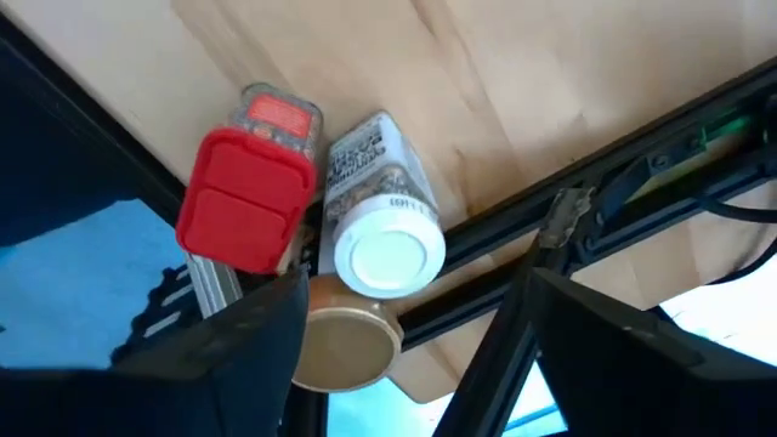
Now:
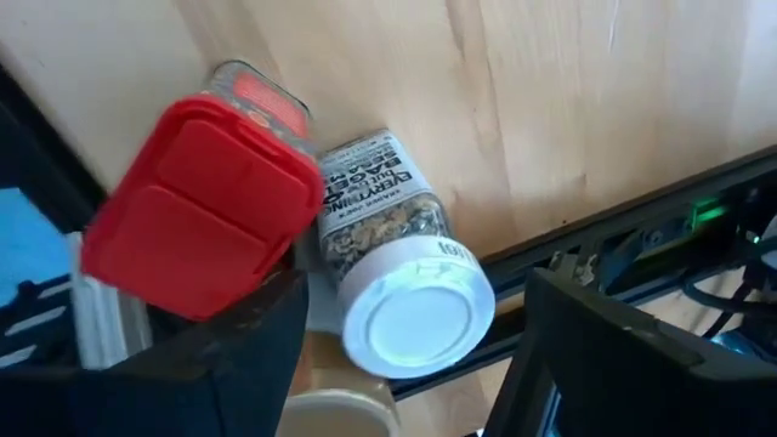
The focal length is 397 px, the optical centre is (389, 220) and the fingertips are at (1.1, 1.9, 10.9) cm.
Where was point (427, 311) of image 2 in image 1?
[390, 247]
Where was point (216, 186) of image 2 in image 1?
[242, 183]
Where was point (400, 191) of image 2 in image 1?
[375, 163]
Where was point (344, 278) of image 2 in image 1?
[334, 232]
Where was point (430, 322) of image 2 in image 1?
[394, 255]
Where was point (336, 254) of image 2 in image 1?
[333, 216]
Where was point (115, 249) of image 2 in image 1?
[194, 232]
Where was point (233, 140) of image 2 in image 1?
[245, 152]
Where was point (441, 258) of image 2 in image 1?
[389, 210]
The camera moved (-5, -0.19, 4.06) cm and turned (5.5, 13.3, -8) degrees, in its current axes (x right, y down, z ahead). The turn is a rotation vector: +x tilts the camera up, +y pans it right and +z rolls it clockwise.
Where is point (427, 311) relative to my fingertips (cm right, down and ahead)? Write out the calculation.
Same point in image 1: (390, 247)
Lens distortion: small
Corrected for the turn = (390, 247) rotated by (-5.5, -13.3, 8) degrees = (289, 280)
Disparity in x = 289 - 427 = -138 px
Pixels from centre = 289 - 389 = -100 px
Depth = (focal length * move right - pixels from centre * move ahead) / disparity = (397 * (-5) - (-100) * 4.06) / (-138) = (-1985 - (-406)) / (-138) = -1579 / (-138) = 11.4 cm
Right of the camera = (x - centre x) * depth / focal length = (427 - 389) * 11.4 / 397 = 1.1 cm
Down from the camera = (y - centre y) * depth / focal length = (311 - 220) * 11.4 / 397 = 2.6 cm
From the fingertips = (right, down, depth) - fingertips = (1.1, 2.6, 11.4) - (1.1, 1.9, 10.9) = (0.0, 0.7, 0.5) cm
Between the fingers? yes
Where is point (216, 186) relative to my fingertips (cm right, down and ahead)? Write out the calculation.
Same point in image 1: (242, 183)
Lens distortion: small
Corrected for the turn = (242, 183) rotated by (-5.5, -13.3, 8) degrees = (132, 190)
Disparity in x = 132 - 216 = -84 px
Pixels from centre = 132 - 389 = -257 px
Depth = (focal length * move right - pixels from centre * move ahead) / disparity = (397 * (-5) - (-257) * 4.06) / (-84) = (-1985 - (-1043.42)) / (-84) = -941.58 / (-84) = 11.2 cm
Right of the camera = (x - centre x) * depth / focal length = (216 - 389) * 11.2 / 397 = -4.9 cm
Down from the camera = (y - centre y) * depth / focal length = (186 - 220) * 11.2 / 397 = -1.0 cm
From the fingertips = (right, down, depth) - fingertips = (-4.9, -1.0, 11.2) - (1.1, 1.9, 10.9) = (-6.0, -2.9, 0.3) cm
Between the fingers? no
